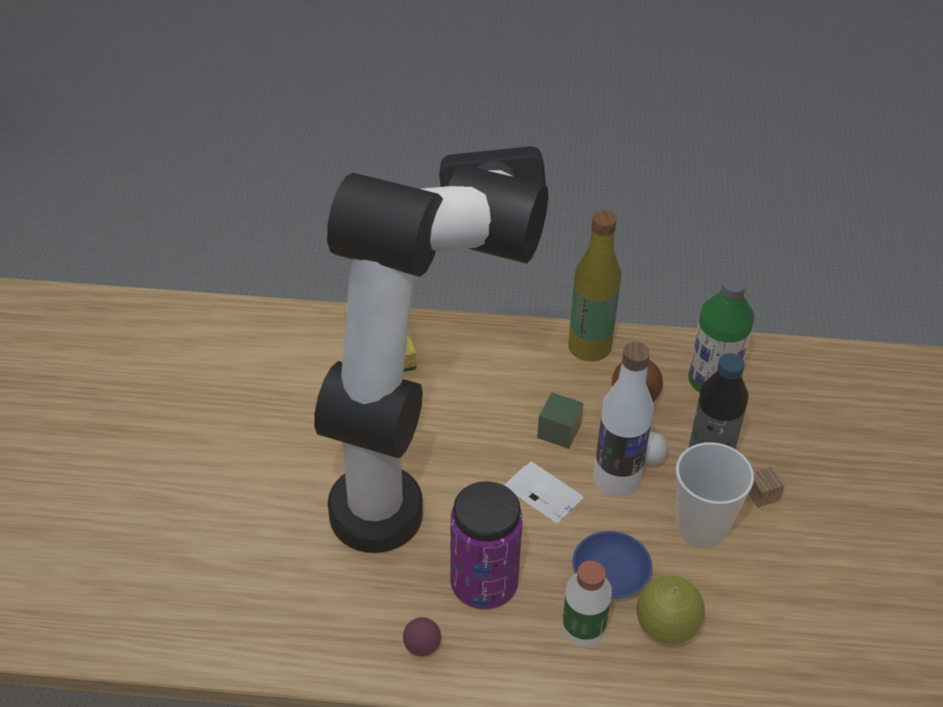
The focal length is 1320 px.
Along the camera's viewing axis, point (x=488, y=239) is 1.4 m out.
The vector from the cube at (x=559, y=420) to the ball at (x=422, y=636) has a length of 0.3 m.
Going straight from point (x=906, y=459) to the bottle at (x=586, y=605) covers 0.5 m.
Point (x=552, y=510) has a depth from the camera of 1.6 m.
